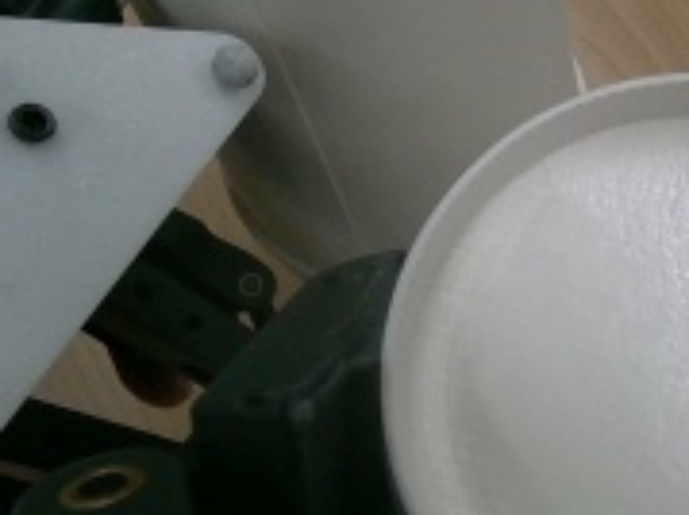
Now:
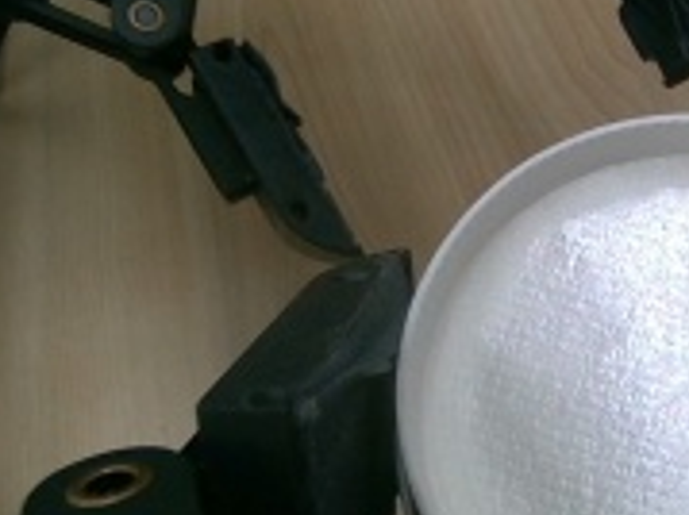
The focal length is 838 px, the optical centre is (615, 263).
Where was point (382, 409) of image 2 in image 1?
on the gripper
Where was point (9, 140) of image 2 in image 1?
out of view
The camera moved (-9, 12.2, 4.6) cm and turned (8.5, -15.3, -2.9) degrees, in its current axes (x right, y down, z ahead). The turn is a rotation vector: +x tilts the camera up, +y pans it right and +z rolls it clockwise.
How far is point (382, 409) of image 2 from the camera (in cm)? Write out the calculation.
In image 1: it moves with the camera, so can't triangulate
Estimated depth: about 7.9 cm
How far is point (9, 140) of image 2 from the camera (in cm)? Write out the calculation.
In image 1: out of view, so can't triangulate
Estimated depth: about 34.7 cm
